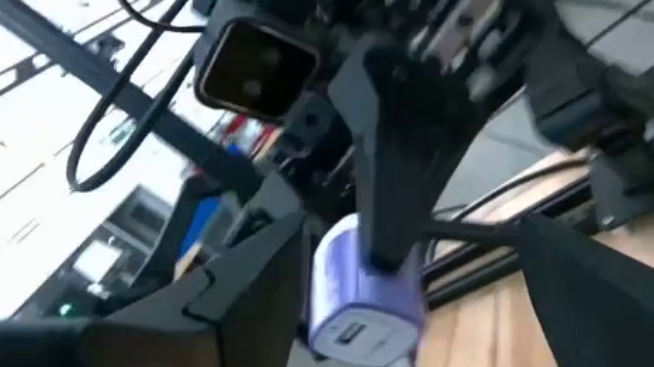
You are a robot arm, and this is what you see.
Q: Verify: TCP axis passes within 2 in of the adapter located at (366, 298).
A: yes
